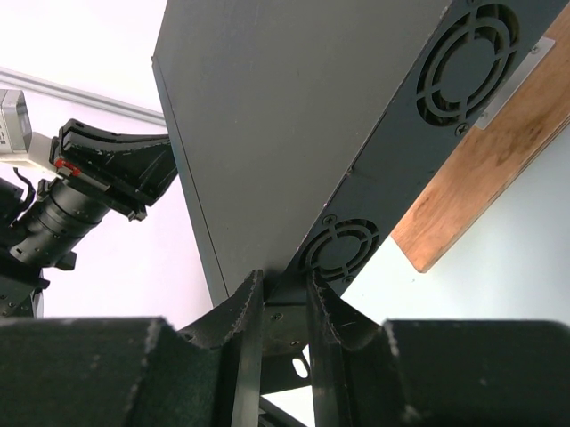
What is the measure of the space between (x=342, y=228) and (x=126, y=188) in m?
0.28

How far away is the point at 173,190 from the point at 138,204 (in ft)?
2.26

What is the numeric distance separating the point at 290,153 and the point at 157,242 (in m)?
0.92

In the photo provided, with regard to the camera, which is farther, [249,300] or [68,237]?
[68,237]

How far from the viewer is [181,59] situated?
1.056 ft

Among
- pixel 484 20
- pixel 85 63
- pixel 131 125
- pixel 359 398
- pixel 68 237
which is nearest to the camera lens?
pixel 359 398

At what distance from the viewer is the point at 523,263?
337mm

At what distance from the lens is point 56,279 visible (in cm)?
84.2

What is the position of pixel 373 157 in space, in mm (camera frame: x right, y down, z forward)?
(28, -19, 115)

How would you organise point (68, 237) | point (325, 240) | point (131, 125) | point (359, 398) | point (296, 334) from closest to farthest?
1. point (359, 398)
2. point (325, 240)
3. point (296, 334)
4. point (68, 237)
5. point (131, 125)

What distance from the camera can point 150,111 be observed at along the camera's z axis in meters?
0.98

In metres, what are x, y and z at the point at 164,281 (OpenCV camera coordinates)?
(-0.352, 0.185, 0.979)

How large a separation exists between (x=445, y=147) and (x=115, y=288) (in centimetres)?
96.4

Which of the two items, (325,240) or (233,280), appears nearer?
(325,240)

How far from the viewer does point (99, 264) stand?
89.5 centimetres

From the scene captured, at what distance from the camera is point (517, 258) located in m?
0.34

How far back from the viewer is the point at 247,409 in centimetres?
9.1

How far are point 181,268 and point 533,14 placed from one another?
1.01m

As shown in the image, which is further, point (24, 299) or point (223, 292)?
point (24, 299)

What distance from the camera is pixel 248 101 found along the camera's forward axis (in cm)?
18.7

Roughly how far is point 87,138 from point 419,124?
1.017ft

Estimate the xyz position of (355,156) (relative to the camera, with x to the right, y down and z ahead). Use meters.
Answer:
(0.022, -0.019, 0.113)

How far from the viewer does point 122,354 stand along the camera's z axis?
0.107 ft
